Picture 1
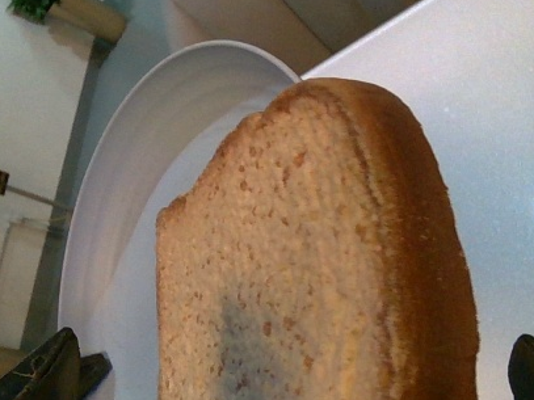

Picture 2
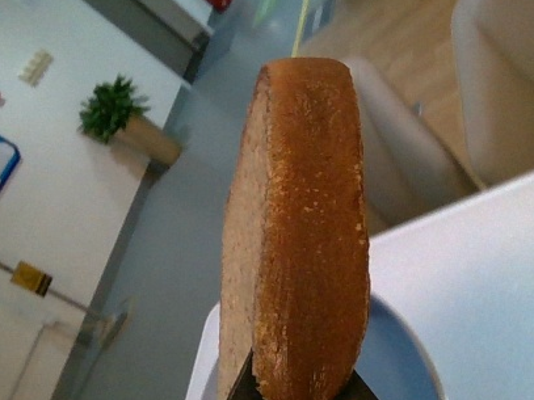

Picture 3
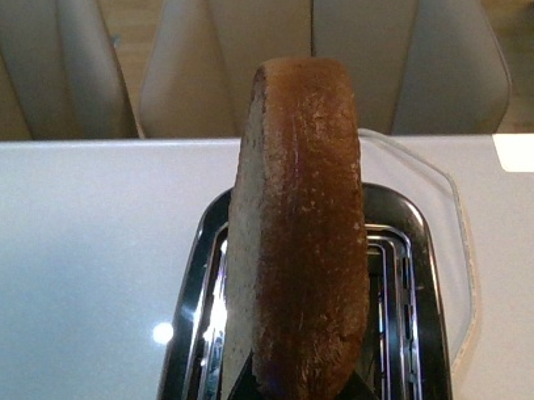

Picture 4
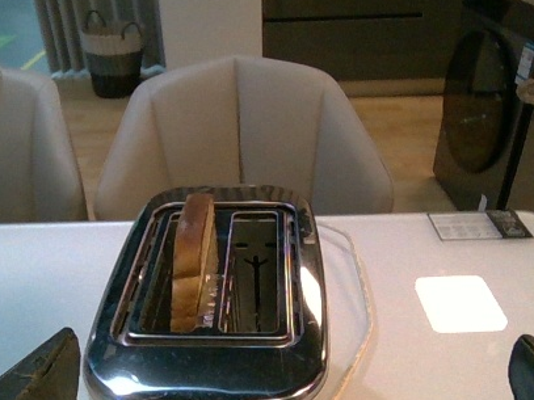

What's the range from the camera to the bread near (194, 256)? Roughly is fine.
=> roughly 34 centimeters
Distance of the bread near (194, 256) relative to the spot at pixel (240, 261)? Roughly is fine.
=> roughly 13 centimeters
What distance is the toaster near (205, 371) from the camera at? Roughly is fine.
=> roughly 29 centimeters
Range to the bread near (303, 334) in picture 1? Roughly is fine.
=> roughly 10 centimeters
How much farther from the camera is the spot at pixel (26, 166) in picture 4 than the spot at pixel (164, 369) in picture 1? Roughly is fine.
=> 76 centimeters
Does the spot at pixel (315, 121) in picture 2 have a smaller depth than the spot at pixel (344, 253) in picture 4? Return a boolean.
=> true
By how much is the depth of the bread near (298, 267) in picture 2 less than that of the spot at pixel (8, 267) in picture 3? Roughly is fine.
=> 48 centimeters
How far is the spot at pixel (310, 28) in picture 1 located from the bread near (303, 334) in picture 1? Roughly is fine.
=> roughly 89 centimeters
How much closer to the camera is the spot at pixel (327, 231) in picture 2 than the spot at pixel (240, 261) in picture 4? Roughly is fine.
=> 39 centimeters
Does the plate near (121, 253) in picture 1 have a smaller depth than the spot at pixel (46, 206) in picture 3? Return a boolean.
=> true
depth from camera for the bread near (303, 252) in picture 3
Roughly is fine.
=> roughly 8 centimeters
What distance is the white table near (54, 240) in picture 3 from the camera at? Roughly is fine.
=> roughly 58 centimeters
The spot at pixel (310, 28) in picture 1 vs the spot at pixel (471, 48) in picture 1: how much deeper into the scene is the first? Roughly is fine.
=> roughly 38 centimeters
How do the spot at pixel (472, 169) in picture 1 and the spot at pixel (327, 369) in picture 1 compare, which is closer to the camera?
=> the spot at pixel (327, 369) in picture 1
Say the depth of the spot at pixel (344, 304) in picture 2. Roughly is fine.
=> roughly 8 centimeters
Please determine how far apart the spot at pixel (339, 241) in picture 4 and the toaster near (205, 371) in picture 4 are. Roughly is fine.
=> roughly 47 centimeters
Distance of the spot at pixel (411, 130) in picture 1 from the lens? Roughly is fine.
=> roughly 10 centimeters
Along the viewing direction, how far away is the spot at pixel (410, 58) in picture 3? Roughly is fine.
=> roughly 75 centimeters
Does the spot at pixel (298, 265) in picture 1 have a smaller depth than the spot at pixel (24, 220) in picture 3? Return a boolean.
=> true
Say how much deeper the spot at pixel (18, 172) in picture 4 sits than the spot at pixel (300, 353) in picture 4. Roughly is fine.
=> roughly 63 centimeters
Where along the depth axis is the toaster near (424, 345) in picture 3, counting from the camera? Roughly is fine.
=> roughly 28 centimeters
